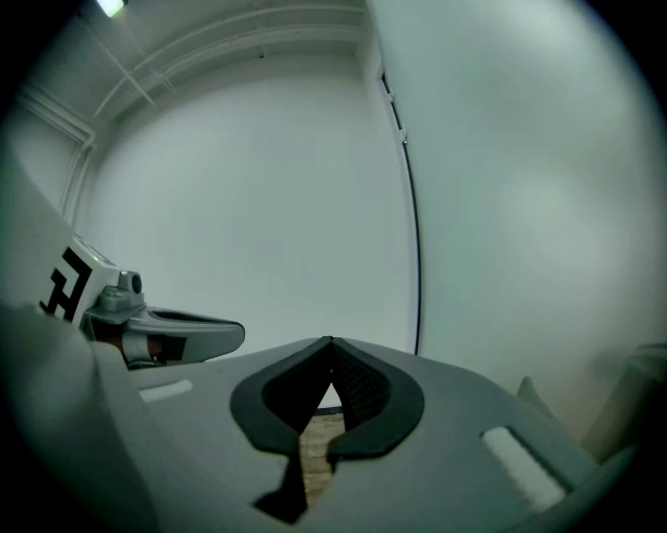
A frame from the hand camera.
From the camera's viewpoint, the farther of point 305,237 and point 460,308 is point 305,237.
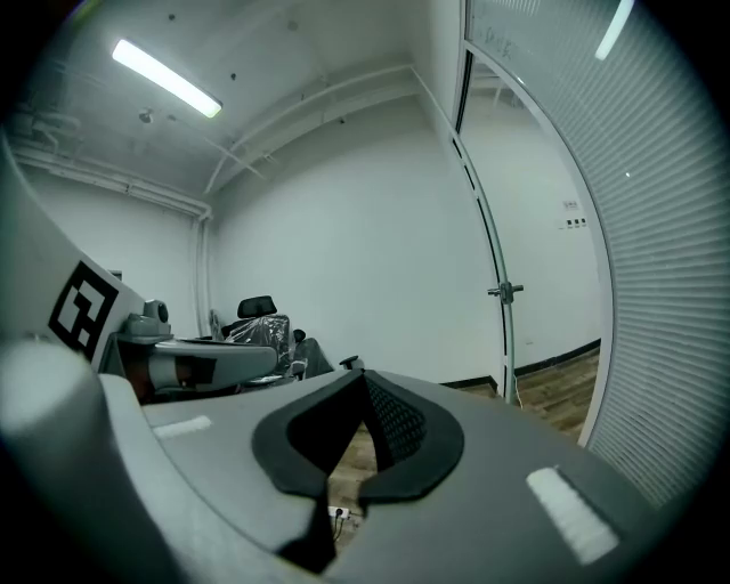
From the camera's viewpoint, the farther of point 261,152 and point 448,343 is point 261,152.
